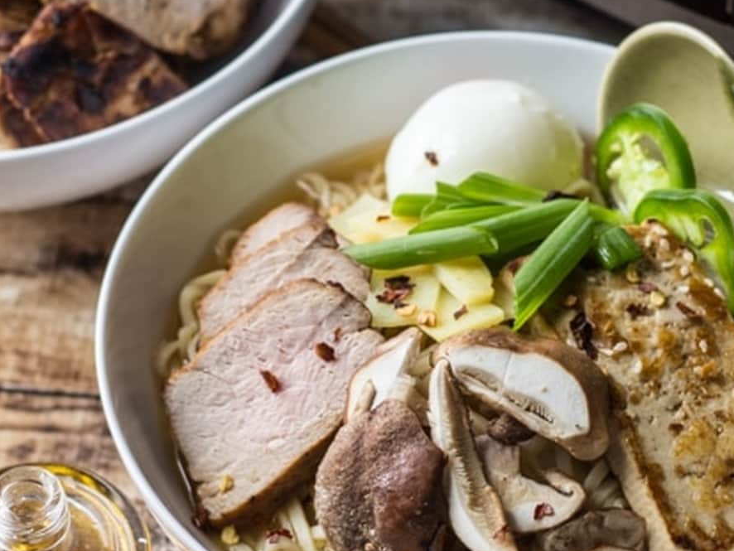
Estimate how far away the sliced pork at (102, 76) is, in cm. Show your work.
Endpoints: (0, 80), (183, 81)
Physical size ≈ 5.1 cm
Apparent size = √((183 - 0)² + (81 - 80)²) = 183 px
Focal length ≈ 3110 px
Depth = focal length · physical size / apparent size = 3110 · 5.1 / 183 = 86.7 cm
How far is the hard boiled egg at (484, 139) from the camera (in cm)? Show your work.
Endpoints: (387, 151), (584, 145)
Physical size ≈ 5.3 cm
Apparent size = √((584 - 387)² + (151 - 145)²) = 197 px
Depth = focal length · physical size / apparent size = 3110 · 5.3 / 197 = 83.7 cm
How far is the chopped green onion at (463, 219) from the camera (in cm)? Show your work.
Endpoints: (416, 224), (511, 209)
Physical size ≈ 2.5 cm
Apparent size = √((511 - 416)² + (224 - 209)²) = 96 px
Depth = focal length · physical size / apparent size = 3110 · 2.5 / 96 = 81.0 cm
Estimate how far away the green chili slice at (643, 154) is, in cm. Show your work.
Endpoints: (634, 104), (674, 191)
Physical size ≈ 2.6 cm
Apparent size = √((674 - 634)² + (191 - 104)²) = 96 px
Depth = focal length · physical size / apparent size = 3110 · 2.6 / 96 = 84.2 cm
